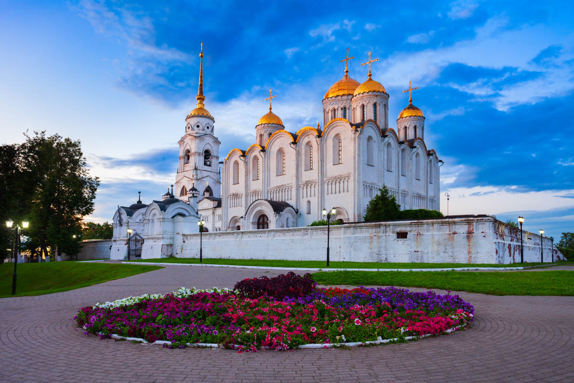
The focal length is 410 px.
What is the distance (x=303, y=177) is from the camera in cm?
4206

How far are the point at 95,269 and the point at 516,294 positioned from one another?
2604 centimetres

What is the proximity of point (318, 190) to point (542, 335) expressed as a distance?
110 feet

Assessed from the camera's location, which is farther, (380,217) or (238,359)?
(380,217)

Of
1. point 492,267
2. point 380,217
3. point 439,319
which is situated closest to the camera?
point 439,319

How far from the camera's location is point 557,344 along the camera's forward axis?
6055 mm

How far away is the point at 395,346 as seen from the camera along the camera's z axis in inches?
242

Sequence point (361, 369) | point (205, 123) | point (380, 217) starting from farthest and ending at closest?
point (205, 123)
point (380, 217)
point (361, 369)

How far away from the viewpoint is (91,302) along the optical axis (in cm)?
1105

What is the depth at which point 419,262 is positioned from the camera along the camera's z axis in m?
22.7

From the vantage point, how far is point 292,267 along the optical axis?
2127cm

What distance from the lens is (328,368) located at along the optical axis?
5.16m

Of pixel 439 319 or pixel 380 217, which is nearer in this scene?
pixel 439 319

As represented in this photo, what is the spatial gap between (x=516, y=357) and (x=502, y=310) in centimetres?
396

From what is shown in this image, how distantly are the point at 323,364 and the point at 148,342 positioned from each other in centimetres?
286

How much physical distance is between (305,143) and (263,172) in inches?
257

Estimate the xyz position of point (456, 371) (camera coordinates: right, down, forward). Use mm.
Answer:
(2057, 2179, 4969)

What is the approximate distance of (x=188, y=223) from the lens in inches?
1442

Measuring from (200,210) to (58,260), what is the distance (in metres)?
18.3

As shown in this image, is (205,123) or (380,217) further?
(205,123)

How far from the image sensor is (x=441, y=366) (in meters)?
5.16

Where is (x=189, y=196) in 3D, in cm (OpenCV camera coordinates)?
(-1335, 62, 5616)

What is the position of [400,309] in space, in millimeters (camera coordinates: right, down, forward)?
(2206, 2290, 7953)
